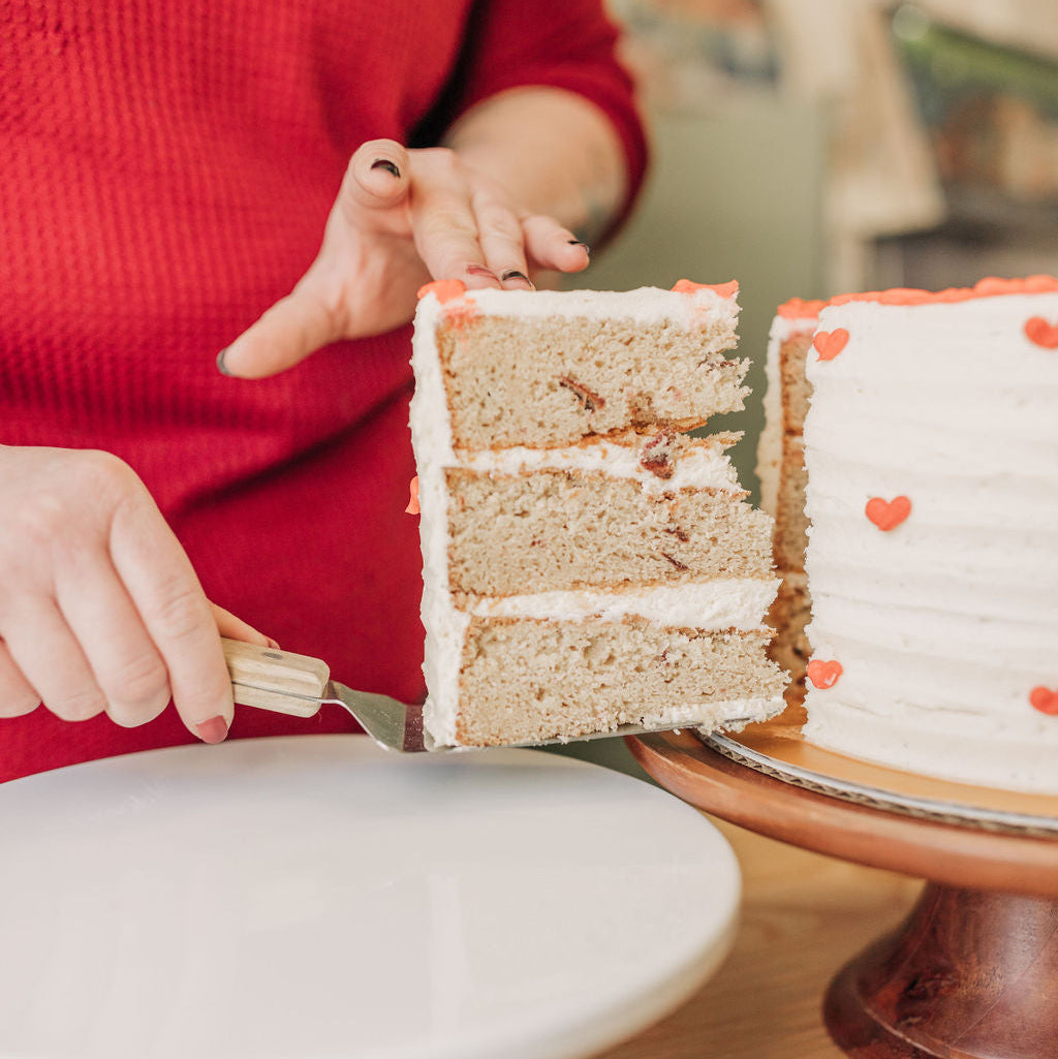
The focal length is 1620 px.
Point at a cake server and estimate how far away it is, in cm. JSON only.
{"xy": [366, 708], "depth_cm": 55.6}
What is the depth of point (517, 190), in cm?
64.6
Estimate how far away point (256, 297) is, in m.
0.612
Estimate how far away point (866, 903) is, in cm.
62.5
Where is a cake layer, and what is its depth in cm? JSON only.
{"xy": [605, 679], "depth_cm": 57.4}
